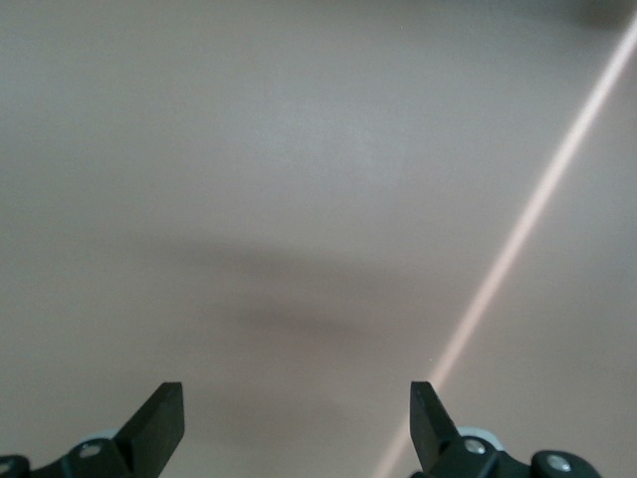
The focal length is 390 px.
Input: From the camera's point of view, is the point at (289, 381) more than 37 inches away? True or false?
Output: false
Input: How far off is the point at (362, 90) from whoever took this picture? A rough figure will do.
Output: I'd estimate 20 inches.
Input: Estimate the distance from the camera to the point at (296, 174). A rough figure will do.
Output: Looks like 20 inches.
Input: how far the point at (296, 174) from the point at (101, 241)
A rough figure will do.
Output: Looks like 11 inches.
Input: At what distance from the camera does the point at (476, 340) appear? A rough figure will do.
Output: Its depth is about 21 inches.
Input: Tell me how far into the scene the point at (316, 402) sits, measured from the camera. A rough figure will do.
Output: Estimated at 22 inches.
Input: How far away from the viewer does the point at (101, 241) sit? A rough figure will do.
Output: I'd estimate 20 inches.
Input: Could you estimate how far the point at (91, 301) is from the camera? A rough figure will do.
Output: Somewhere near 21 inches.
